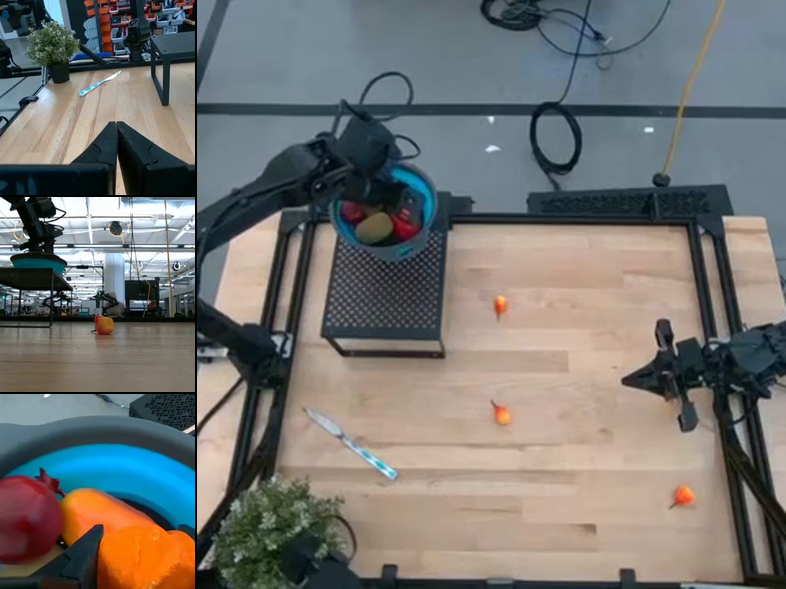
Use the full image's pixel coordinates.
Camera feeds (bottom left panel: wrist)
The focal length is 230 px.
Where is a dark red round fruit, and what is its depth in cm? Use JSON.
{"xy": [14, 519], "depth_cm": 11.1}
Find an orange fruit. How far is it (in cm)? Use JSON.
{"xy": [151, 568], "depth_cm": 7.3}
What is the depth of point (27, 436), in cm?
12.7
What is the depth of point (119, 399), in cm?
138.1
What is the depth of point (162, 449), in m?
0.136
